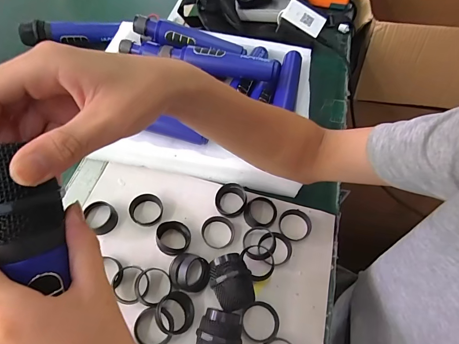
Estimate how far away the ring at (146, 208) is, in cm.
41.4
